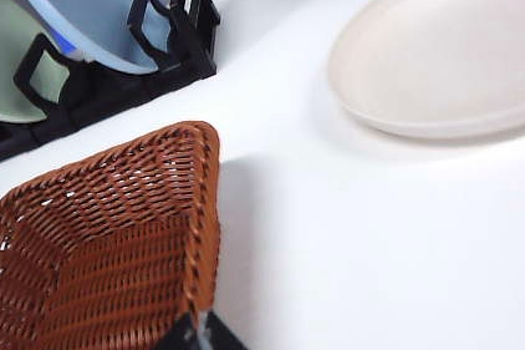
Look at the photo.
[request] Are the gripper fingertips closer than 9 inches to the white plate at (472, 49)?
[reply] no
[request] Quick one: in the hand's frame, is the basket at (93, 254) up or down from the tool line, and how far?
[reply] 4.4 inches down
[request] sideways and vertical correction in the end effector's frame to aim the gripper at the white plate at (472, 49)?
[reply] 7.6 inches right and 1.6 inches up
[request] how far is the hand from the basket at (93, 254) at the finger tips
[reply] 12.3 inches
